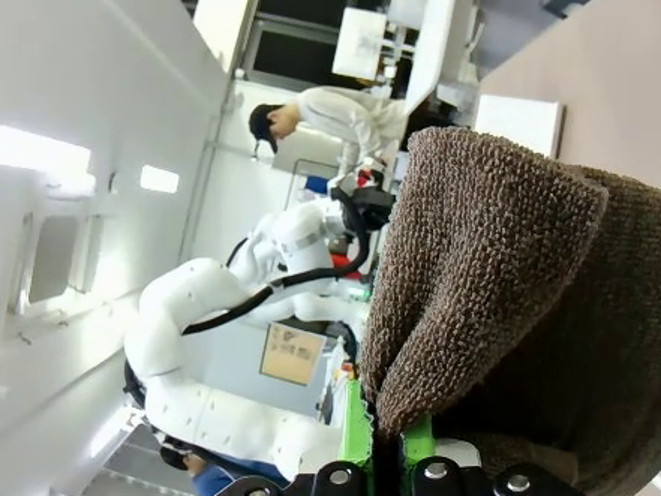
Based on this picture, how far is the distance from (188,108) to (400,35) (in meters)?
2.143

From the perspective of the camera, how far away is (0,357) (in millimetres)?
2480

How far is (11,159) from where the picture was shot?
7.486 feet

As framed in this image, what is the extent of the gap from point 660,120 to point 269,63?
632.3 cm

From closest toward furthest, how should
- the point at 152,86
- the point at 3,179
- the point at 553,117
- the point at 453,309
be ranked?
the point at 453,309, the point at 553,117, the point at 3,179, the point at 152,86

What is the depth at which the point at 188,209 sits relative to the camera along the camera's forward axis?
5.744m

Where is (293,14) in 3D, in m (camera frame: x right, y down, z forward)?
(-0.406, -2.799, 6.144)

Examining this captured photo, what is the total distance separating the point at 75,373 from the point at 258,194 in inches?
120.69

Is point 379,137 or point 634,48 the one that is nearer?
point 634,48

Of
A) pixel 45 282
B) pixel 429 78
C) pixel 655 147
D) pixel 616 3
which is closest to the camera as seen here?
pixel 655 147

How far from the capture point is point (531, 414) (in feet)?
0.469

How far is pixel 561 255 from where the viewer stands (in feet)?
0.387

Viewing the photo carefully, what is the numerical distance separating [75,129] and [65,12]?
2.358ft

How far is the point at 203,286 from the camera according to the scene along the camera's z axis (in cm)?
101.6

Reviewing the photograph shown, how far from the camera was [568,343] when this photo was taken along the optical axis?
14.2 cm

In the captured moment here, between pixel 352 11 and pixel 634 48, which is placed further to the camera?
pixel 352 11

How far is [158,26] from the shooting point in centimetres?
374.2

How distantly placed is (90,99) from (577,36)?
301.2 centimetres

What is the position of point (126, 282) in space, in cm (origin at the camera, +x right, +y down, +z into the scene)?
(-166.6, 28.3, 426.7)

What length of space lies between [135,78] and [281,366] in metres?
2.232

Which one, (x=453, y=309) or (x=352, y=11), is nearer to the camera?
(x=453, y=309)

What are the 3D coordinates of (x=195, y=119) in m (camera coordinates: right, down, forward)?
(-1.335, -1.299, 5.265)

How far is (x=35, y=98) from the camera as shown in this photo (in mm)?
2372
